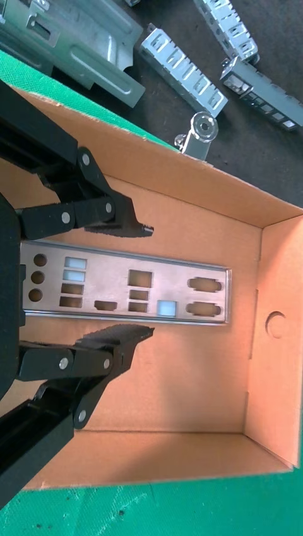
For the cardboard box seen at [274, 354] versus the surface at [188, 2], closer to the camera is the cardboard box seen at [274, 354].
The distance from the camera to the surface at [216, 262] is 25.7 cm.
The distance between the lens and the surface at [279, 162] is 39.5 cm.
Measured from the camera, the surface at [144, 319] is 22.4 cm away.
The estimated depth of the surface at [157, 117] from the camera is 31.9 cm.
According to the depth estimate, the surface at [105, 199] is 11.8 cm from the camera.
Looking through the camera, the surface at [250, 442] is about 23.3 cm away.
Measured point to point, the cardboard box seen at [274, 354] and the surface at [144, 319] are 11.6 cm apart.
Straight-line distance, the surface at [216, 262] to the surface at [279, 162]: 23.8 cm.
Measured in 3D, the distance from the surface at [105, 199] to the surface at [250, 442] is 23.6 cm.
